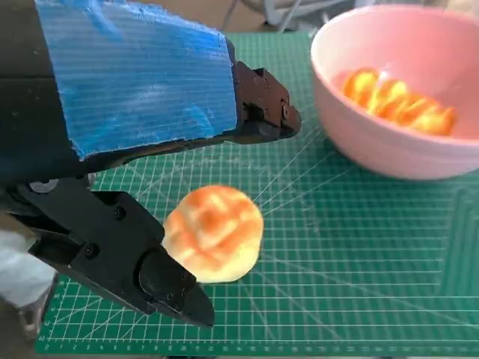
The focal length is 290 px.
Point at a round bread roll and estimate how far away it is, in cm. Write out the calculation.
Pixel: (213, 232)
Endpoints: (182, 200), (252, 267)
Span in pixels = √((252 - 182)² + (267 - 200)²) = 97 px
True span ≈ 7.3 cm
Depth = focal length × true span / span in pixels = 290 × 7.3 / 97 = 21.8 cm
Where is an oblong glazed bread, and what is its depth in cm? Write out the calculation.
Pixel: (397, 99)
Endpoints: (345, 80), (452, 127)
Span in pixels = √((452 - 345)² + (127 - 80)²) = 117 px
True span ≈ 10.8 cm
Depth = focal length × true span / span in pixels = 290 × 10.8 / 117 = 26.8 cm
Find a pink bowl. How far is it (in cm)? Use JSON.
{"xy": [419, 142], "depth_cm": 19.4}
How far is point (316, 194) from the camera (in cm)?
27.8
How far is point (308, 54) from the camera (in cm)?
41.9
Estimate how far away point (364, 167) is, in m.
0.27
